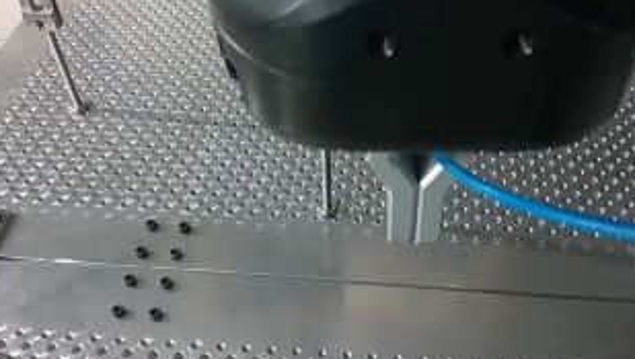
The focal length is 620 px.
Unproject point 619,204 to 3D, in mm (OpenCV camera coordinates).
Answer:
(293, 24, 588)

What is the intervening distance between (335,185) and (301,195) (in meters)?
0.036

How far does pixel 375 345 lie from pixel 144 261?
0.712 ft

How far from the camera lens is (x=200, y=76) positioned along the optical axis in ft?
2.410

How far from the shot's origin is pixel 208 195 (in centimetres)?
61.3

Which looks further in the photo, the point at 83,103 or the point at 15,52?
the point at 15,52

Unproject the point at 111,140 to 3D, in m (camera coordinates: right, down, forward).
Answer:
(-0.211, -0.040, 0.666)

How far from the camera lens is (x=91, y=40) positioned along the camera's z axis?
78.7 centimetres

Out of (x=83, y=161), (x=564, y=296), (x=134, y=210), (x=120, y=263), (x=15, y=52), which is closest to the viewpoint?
(x=564, y=296)

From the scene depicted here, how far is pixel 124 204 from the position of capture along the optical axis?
0.610 m

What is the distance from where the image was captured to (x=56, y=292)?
54.4cm

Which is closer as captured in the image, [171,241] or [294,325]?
[294,325]

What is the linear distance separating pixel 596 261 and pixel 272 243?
0.965 feet

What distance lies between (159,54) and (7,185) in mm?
234

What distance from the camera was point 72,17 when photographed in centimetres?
82.1

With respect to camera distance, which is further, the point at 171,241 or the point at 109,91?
the point at 109,91

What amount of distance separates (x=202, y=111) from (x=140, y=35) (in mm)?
168

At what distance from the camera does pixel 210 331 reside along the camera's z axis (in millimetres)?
513

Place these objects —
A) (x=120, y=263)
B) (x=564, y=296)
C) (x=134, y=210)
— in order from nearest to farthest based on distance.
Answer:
1. (x=564, y=296)
2. (x=120, y=263)
3. (x=134, y=210)

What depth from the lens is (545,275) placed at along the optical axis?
21.11 inches

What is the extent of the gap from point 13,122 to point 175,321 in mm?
316

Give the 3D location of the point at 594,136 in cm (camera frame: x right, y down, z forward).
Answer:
(29.8, -4.7, 65.3)

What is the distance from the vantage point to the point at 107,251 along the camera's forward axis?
0.573 metres
